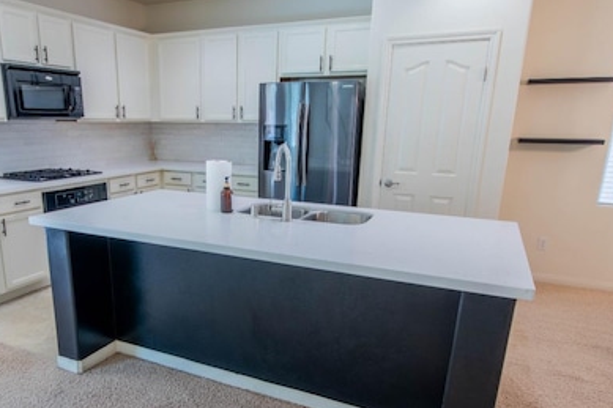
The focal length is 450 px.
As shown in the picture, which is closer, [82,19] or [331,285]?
[331,285]

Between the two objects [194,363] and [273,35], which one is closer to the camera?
[194,363]

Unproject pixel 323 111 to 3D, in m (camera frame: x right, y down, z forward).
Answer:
(0.12, -0.75, 3.76)

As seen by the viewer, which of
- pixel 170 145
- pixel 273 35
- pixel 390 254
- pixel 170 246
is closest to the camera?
pixel 390 254

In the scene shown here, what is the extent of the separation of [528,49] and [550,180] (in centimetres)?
112

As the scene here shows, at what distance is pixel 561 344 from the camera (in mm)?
3065

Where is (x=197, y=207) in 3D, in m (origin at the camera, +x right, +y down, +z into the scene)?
(-0.64, 0.02, 2.55)

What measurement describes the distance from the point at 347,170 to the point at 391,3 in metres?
1.31

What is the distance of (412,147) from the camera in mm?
3788

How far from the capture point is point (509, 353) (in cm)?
292

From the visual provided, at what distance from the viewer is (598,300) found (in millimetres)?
3912

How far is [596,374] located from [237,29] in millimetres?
4082

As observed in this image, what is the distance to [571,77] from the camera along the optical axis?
156 inches

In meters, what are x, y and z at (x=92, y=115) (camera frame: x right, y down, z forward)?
(-2.08, -0.85, 4.16)

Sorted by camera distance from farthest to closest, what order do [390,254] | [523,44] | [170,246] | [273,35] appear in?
1. [273,35]
2. [523,44]
3. [170,246]
4. [390,254]

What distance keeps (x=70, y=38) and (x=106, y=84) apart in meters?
0.53

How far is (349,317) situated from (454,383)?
52 cm

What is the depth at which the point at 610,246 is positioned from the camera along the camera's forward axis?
4108 mm

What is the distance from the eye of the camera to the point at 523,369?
2719 millimetres

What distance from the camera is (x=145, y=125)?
5354mm

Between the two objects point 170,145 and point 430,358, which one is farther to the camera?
point 170,145

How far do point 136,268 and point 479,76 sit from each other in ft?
9.27

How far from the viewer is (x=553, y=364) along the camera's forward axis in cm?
280
